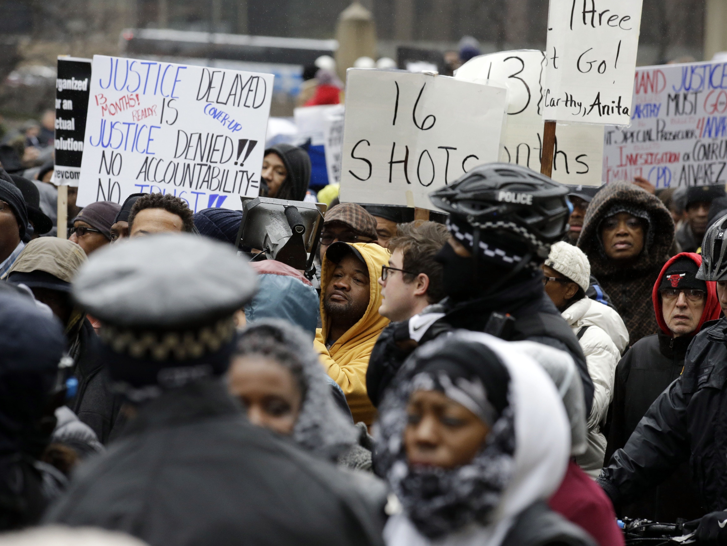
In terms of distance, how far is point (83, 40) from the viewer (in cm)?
6241

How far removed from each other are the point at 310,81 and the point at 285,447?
25852 millimetres

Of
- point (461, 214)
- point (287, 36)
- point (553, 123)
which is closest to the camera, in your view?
point (461, 214)

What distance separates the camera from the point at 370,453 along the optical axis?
6039 millimetres

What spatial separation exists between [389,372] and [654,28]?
50618mm

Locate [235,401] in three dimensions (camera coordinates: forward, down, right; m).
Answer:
(3.53, 0.23, -0.23)

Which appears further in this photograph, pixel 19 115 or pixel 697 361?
pixel 19 115

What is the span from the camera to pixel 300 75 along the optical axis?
64322mm

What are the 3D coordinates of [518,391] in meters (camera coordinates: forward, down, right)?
(4.00, 0.24, 0.32)

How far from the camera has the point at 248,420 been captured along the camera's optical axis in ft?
11.5

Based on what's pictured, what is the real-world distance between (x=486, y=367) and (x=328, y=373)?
13.6 feet

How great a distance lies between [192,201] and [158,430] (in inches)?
351

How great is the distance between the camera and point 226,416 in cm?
342

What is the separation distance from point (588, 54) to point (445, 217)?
92.7 inches

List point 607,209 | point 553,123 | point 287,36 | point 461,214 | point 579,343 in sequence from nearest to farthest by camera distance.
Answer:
point 461,214
point 579,343
point 553,123
point 607,209
point 287,36

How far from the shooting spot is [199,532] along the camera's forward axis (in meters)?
3.00

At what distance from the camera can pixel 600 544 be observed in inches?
189

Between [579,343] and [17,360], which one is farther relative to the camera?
[579,343]

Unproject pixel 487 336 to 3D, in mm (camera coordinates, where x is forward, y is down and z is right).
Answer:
(4401, 145, 282)

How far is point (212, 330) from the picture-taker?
338 cm

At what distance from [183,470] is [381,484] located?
1236mm

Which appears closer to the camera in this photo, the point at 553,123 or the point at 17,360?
the point at 17,360

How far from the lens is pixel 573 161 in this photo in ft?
35.3
